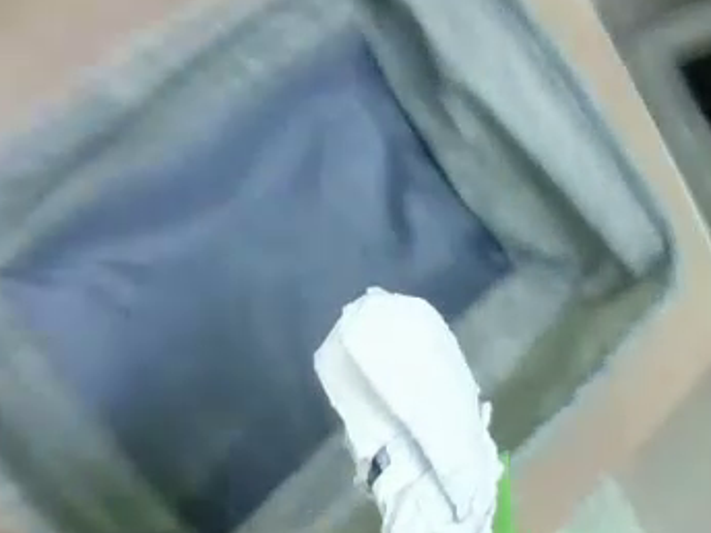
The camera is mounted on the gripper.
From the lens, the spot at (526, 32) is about 32.3 centimetres away.
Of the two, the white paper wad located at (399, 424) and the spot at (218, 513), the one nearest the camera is the white paper wad located at (399, 424).
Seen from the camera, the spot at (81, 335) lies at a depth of 30.4 centimetres.
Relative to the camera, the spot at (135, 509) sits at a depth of 30.4 centimetres.
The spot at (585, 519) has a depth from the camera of 57.3 centimetres.
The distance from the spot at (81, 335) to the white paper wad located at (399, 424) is 22.8 centimetres.
